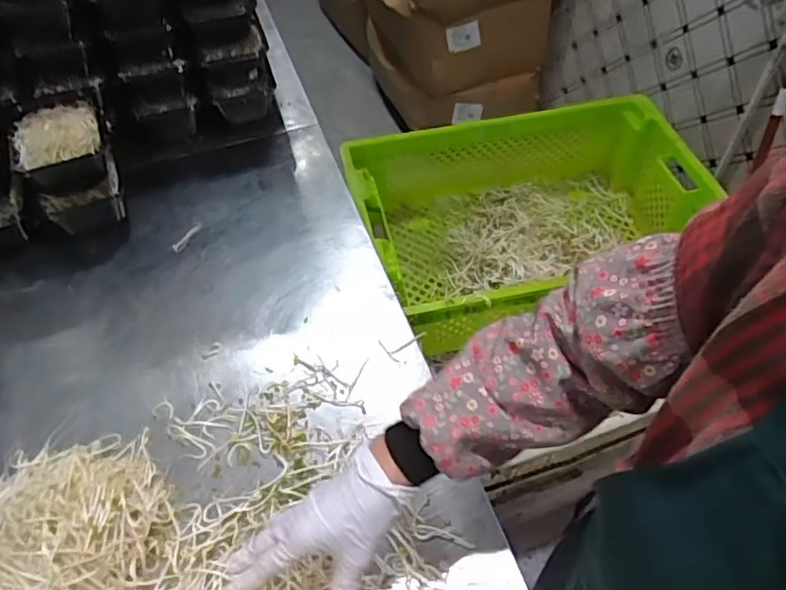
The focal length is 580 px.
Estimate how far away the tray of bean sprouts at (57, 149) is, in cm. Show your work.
Endpoints: (8, 143), (106, 144)
Actual span ~ 14.0 cm
Apparent span = sqrt((106 - 8)**2 + (144 - 143)**2) = 98 px
Distance from the camera = focal length * actual span / apparent span = 580 * 14.0 / 98 = 82.9 cm
